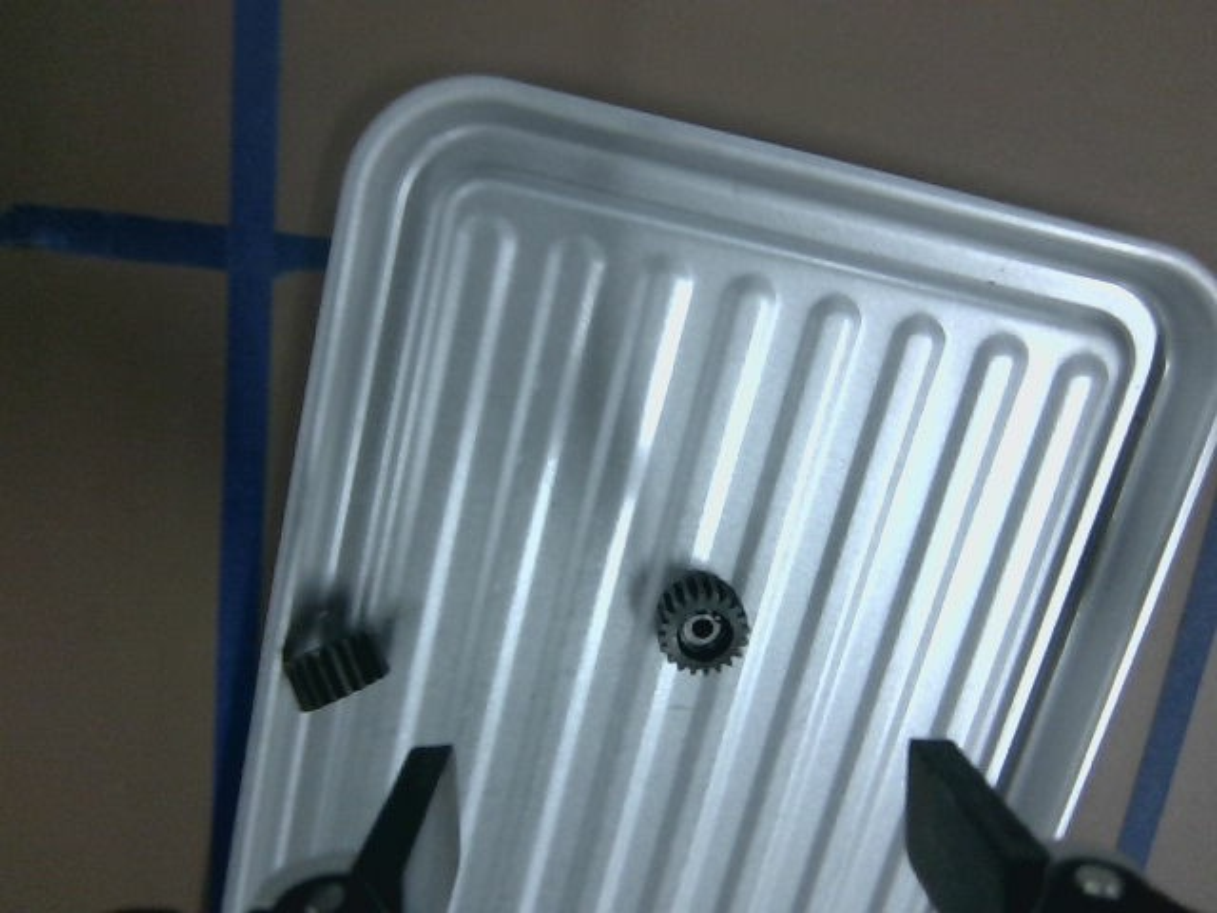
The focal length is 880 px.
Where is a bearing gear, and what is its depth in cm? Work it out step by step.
Position in the image: (704, 622)
Edges: (703, 571), (703, 672)
Apparent size = 672 - 571 = 101 px
Real size ≈ 2.4 cm
Distance from the camera = focal length * real size / apparent size = 880 * 2.4 / 101 = 20.9 cm
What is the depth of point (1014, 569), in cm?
21.9
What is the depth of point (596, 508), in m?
0.212
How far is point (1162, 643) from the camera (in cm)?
22.7
